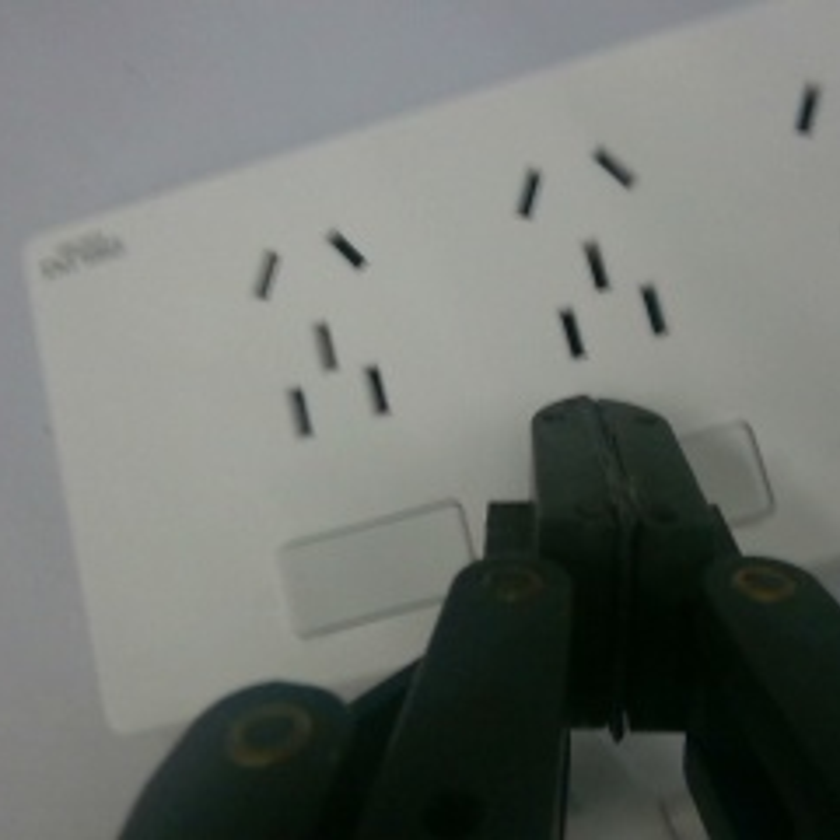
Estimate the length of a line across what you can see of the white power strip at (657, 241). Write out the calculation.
Actual size ≈ 7.4 cm
Edges: (608, 53), (728, 513)
Apparent size = √((728 - 608)² + (513 - 53)²) = 475 px
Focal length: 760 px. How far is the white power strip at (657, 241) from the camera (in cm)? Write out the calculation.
Depth = focal length · actual size / apparent size = 760 · 7.4 / 475 = 11.8 cm
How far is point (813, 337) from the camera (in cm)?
11.1
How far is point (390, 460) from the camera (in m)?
0.116
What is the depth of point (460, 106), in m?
0.121
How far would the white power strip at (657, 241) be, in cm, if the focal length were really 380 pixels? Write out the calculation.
Depth = focal length · actual size / apparent size = 380 · 7.4 / 475 = 5.9 cm
